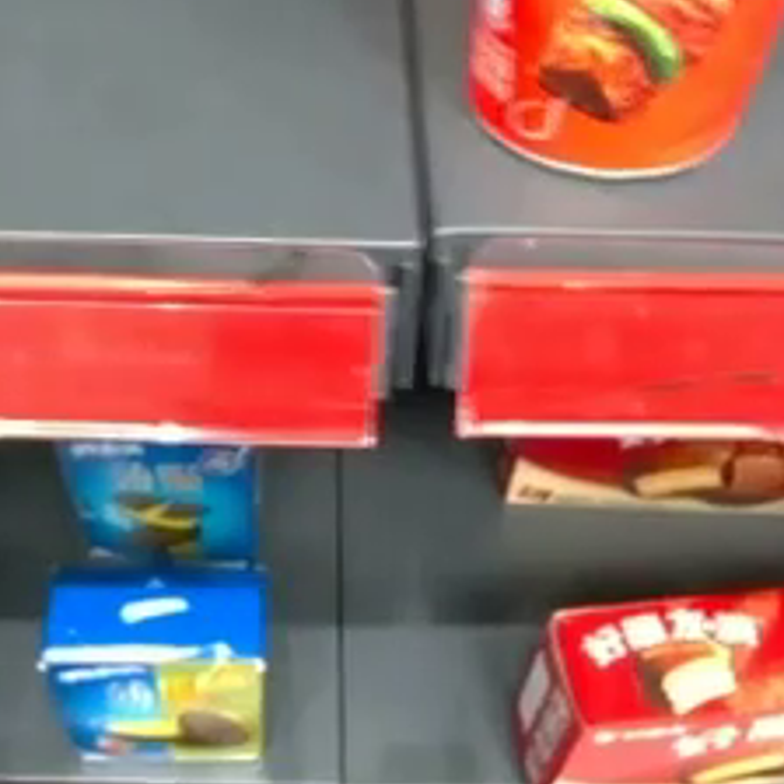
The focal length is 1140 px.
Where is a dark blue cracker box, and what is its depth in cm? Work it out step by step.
Pixel: (155, 635)
Endpoints: (40, 663), (264, 663)
Apparent span = 264 - 40 = 224 px
Real span ~ 9.7 cm
Distance from the camera = focal length * real span / apparent span = 1140 * 9.7 / 224 = 49.4 cm
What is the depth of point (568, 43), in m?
0.248
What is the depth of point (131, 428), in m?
0.273
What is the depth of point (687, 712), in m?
0.508
